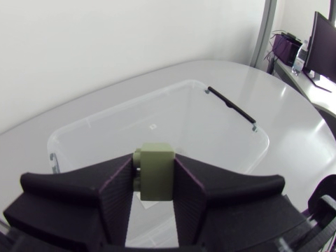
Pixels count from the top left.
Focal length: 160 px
The lime brick at (155, 165) is how far from the camera?
0.090m

distance camera point (184, 62)
0.752m

From the camera's point of view, is point (190, 113) or point (197, 44) farther away?
point (197, 44)

How far is point (62, 55) from the lime brick at (155, 165)?
0.497m

Checking: how far is point (258, 125) from my camera right now?
0.226m

Camera distance of point (62, 55)?
0.382m

